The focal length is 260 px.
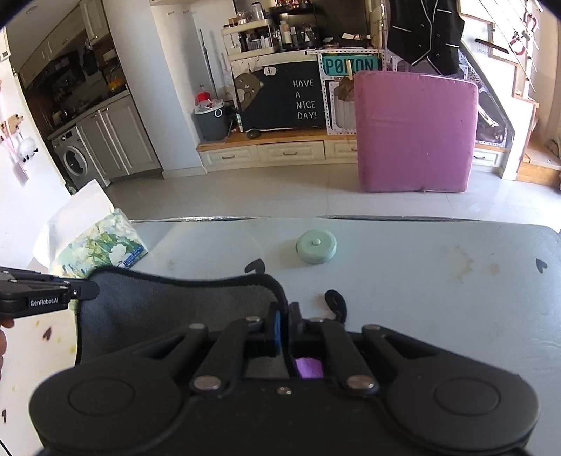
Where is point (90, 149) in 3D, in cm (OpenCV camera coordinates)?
(-200.5, -97.0, 200.2)

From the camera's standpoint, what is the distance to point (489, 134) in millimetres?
1313

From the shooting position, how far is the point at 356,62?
1.232 metres

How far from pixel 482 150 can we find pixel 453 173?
0.476 m

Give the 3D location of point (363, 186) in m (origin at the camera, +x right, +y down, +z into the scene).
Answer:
(0.485, -0.356, 1.552)

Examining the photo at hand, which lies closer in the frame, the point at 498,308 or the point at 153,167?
the point at 498,308

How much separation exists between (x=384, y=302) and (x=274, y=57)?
167.0 centimetres

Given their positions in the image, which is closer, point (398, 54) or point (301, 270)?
point (301, 270)

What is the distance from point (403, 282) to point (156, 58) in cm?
199.4

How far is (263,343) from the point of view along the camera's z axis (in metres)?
0.087

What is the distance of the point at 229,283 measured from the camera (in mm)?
173

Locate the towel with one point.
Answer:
[175, 309]

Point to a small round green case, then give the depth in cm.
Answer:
(316, 247), 32.6 cm

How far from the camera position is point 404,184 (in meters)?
1.467

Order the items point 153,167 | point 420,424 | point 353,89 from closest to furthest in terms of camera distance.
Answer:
1. point 420,424
2. point 353,89
3. point 153,167

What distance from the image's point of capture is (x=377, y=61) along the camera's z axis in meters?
1.200

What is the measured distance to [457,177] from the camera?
1.361 meters

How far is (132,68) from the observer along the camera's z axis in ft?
4.491

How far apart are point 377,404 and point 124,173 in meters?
2.830
